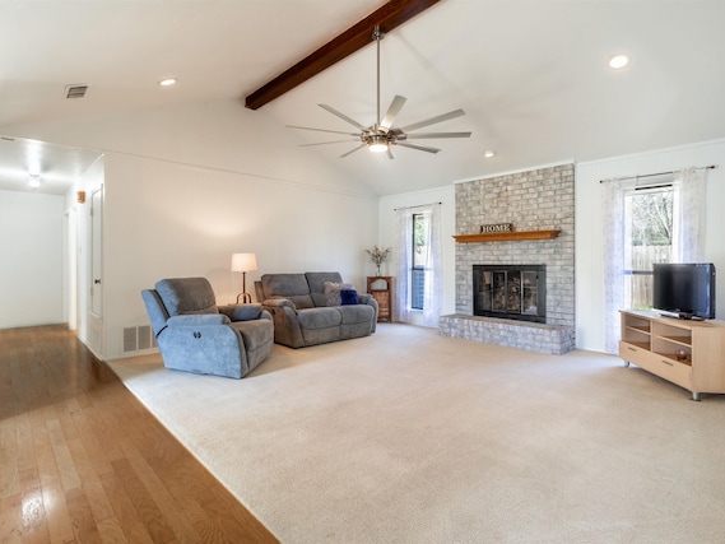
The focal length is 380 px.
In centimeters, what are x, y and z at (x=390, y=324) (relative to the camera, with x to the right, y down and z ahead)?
(56, 104, 755)

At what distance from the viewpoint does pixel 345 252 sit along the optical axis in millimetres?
7602

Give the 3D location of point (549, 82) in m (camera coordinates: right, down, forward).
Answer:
(2.00, -2.03, 4.05)

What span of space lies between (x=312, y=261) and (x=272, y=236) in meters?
0.95

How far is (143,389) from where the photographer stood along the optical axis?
3654 mm

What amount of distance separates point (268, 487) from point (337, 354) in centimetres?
290

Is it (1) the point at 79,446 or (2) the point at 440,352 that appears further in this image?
(2) the point at 440,352

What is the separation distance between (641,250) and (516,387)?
2697 mm

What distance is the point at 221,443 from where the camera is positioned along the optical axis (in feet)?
8.43

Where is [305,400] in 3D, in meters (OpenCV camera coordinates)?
(-0.50, 1.13, 3.34)

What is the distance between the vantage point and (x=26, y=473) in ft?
7.26

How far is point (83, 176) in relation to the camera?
18.7ft

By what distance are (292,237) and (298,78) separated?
2633 millimetres

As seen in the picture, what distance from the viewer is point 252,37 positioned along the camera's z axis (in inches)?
145

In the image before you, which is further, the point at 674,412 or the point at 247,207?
the point at 247,207

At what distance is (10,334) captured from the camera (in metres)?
6.22

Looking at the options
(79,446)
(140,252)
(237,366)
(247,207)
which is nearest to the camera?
(79,446)

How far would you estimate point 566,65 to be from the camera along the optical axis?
12.4 ft

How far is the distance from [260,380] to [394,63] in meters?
3.81

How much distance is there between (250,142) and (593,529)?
610 cm

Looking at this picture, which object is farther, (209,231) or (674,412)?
(209,231)

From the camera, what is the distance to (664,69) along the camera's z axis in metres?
3.56

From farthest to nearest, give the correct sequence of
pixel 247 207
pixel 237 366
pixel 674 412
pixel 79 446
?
pixel 247 207 → pixel 237 366 → pixel 674 412 → pixel 79 446
